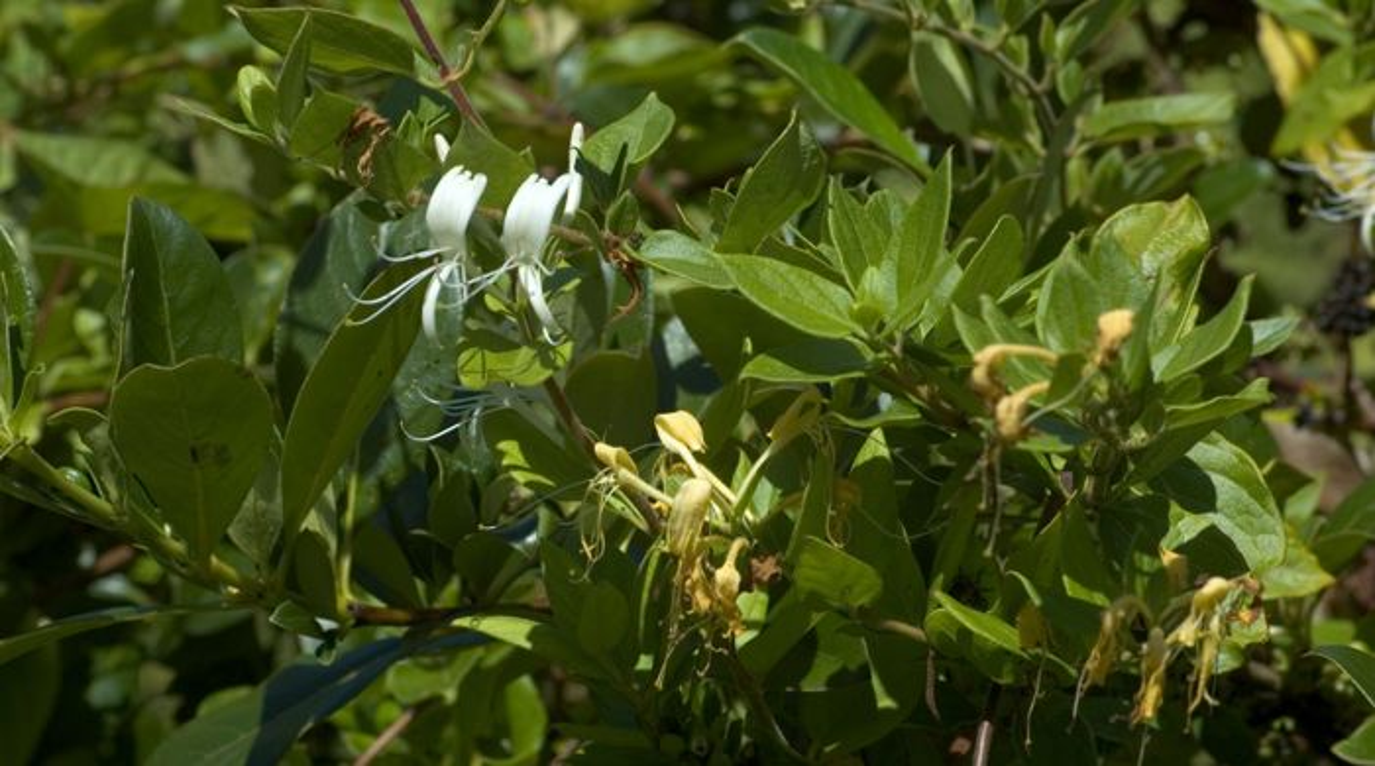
How far off is the green leaf @ column 344, row 393 from whoever took this picture? Use cm. Round it.
=> Somewhere near 70 centimeters.
Along the viewing direction, how far away is the curved flower petal @ column 574, row 173? Use cm. Round it.
=> Maybe 66 centimeters.
Which of these is closer to the viewer: the point at column 1177, row 301 or the point at column 395, row 464?
=> I'd say the point at column 1177, row 301.
What distance is the long flower stamen @ column 389, row 295 from the camera at? Use cm. Round it.
=> It's 68 centimeters away.
For the point at column 1057, row 325 and the point at column 495, row 537, which is farther from the camera?
=> The point at column 495, row 537 sits farther back.
